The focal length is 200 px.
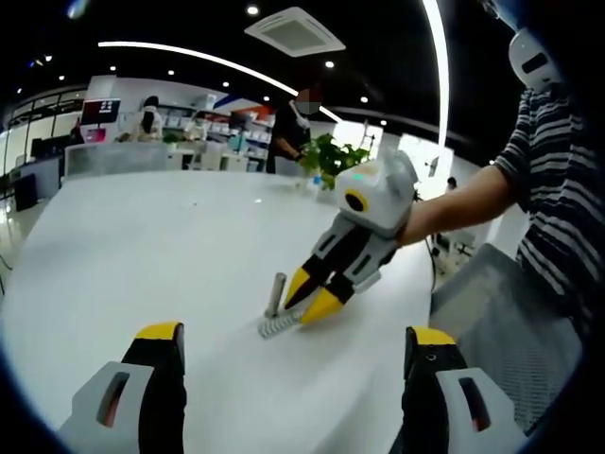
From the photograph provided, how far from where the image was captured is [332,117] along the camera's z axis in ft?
15.62

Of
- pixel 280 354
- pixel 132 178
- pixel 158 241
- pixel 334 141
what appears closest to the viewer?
pixel 280 354

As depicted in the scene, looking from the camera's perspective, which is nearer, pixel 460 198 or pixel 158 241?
pixel 460 198

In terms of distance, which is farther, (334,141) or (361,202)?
(334,141)

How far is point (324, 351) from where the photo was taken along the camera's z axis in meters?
0.19

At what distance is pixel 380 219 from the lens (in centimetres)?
18.1

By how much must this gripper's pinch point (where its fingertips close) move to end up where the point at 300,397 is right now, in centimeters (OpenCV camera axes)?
(-0.2, 8.2, 1.5)

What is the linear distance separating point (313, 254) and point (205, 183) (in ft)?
2.34

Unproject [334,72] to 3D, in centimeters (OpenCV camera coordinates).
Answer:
(67.6, -310.6, 285.9)

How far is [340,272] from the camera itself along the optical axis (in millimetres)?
207

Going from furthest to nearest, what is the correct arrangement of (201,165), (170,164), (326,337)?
(201,165)
(170,164)
(326,337)

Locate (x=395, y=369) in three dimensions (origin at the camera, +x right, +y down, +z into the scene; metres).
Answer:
(0.110, 0.153, 0.171)

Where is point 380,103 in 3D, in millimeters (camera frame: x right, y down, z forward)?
(1814, -2915, 3486)

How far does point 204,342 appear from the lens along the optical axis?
0.520 feet

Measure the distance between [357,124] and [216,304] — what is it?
5503mm

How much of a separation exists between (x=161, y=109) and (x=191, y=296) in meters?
4.96

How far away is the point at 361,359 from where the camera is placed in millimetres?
182

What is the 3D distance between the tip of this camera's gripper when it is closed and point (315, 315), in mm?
84

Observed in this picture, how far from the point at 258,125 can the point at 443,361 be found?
18.046ft

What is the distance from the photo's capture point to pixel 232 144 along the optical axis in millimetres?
3510

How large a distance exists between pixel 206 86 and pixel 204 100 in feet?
1.27

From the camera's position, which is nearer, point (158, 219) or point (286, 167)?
point (158, 219)

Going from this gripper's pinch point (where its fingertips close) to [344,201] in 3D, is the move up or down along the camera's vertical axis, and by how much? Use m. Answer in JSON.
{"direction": "up", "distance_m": 0.093}

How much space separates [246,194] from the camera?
0.73 m

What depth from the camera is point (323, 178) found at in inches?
34.32

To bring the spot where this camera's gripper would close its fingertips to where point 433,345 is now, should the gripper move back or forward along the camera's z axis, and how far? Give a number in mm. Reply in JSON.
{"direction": "back", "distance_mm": 43}

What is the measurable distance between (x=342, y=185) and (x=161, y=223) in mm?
368
